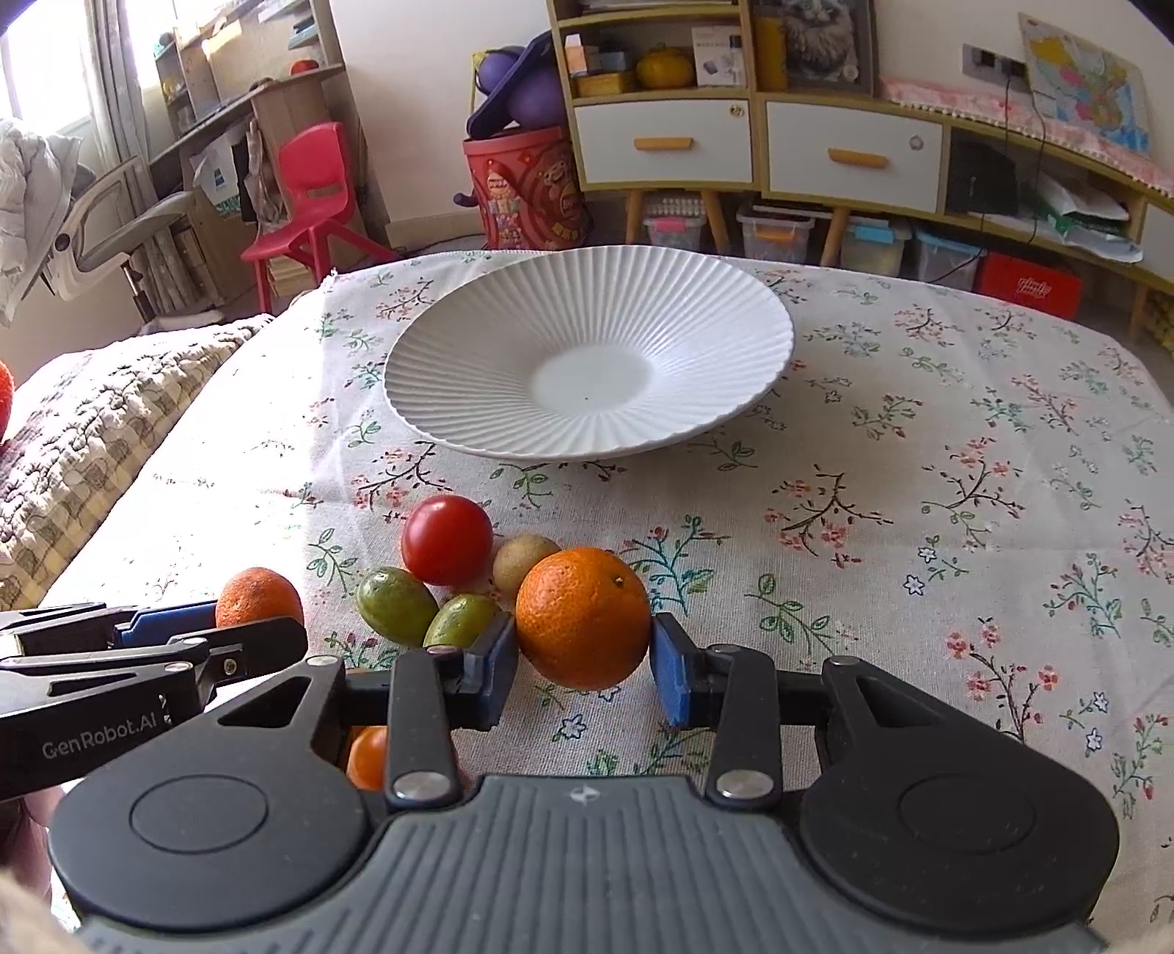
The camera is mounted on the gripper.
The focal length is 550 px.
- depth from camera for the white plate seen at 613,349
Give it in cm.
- 31 cm.
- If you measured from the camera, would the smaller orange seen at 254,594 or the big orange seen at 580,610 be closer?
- The big orange.
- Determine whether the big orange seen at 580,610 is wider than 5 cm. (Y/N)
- N.
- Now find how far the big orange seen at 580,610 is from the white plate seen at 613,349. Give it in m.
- 0.22 m.
